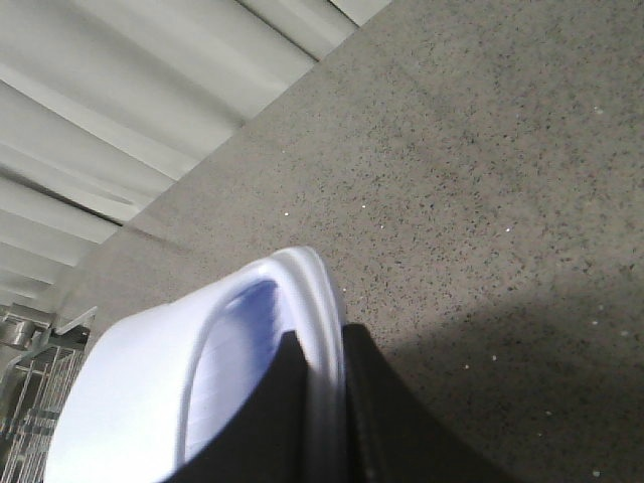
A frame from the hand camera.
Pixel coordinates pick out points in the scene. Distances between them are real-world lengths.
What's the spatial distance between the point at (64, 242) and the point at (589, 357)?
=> 1137 mm
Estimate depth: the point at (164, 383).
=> 141 mm
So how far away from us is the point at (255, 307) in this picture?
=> 157 mm
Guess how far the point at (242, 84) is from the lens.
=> 699 mm
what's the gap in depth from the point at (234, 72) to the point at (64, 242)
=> 446 mm
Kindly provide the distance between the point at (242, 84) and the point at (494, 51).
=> 393 mm
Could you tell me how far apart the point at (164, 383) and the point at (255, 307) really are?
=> 34 mm
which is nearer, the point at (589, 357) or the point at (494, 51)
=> the point at (589, 357)
